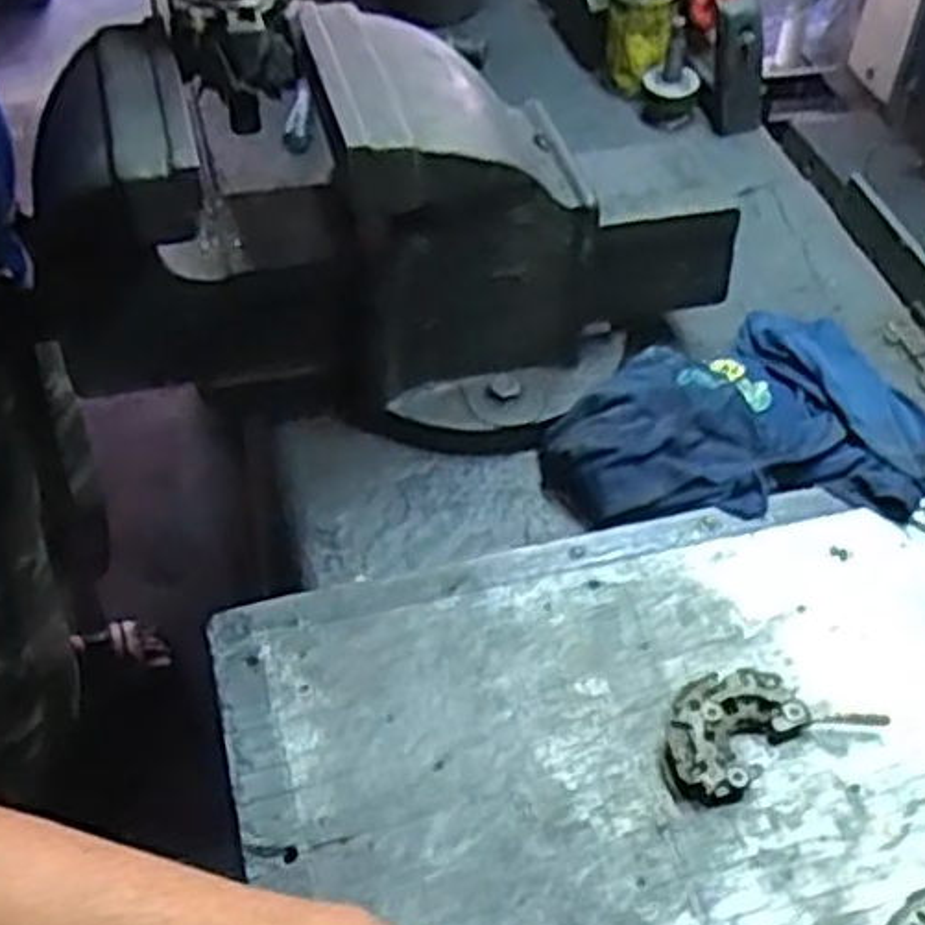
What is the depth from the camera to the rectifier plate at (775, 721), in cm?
74.3
